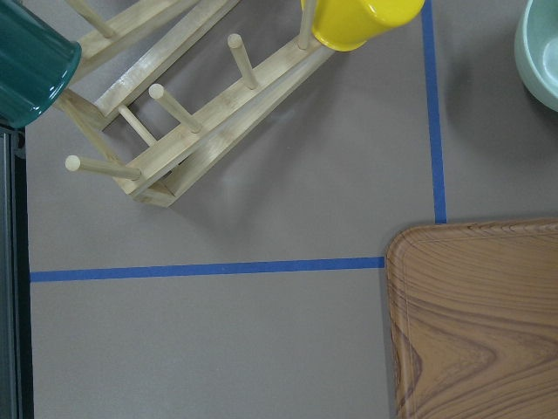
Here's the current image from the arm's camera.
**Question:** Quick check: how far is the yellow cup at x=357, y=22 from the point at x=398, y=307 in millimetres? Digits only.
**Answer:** 240

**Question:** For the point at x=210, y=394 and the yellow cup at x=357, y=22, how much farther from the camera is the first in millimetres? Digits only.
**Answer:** 86

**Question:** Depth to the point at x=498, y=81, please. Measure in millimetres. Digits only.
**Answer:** 376

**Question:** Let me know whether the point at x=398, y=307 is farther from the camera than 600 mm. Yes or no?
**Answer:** No.

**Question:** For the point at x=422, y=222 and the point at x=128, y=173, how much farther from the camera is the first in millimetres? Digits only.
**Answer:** 95

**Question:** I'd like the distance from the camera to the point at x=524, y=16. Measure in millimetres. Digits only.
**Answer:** 321

